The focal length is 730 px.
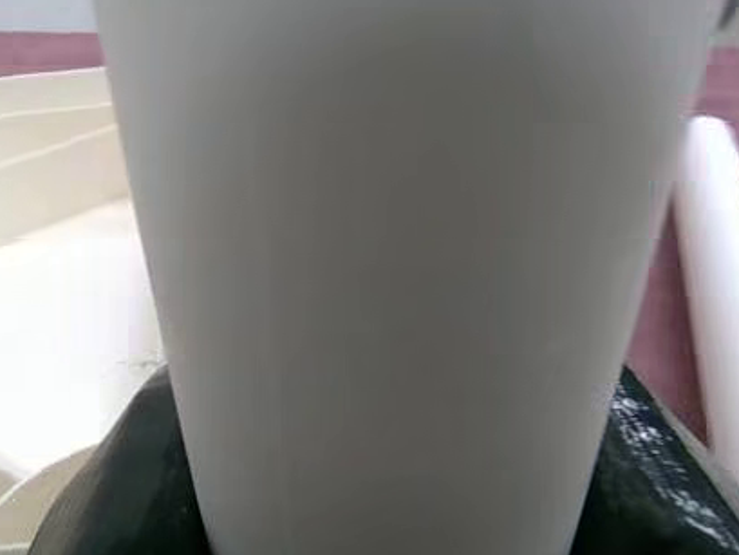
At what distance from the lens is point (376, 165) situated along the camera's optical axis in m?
0.051

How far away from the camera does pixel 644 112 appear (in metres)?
0.054

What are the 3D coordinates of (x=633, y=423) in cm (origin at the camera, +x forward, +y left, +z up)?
(6.9, -2.4, -1.4)

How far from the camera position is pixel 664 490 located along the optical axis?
0.062m

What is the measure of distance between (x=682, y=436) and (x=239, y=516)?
4.0cm

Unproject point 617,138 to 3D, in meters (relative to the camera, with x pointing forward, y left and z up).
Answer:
(0.054, -0.017, 0.010)

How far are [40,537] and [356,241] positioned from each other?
3.7 cm

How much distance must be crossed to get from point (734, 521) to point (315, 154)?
4.5 centimetres

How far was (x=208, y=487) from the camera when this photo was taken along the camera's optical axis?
0.192 feet

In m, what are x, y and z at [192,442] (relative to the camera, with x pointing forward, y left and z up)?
(0.058, 0.014, -0.013)

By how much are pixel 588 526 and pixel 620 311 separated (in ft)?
0.065

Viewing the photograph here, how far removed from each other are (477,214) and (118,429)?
40 mm

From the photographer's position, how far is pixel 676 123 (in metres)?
0.057

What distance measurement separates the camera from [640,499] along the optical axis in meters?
0.061

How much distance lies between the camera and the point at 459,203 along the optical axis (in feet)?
0.174

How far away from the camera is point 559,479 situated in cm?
5.7

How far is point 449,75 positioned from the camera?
49 mm
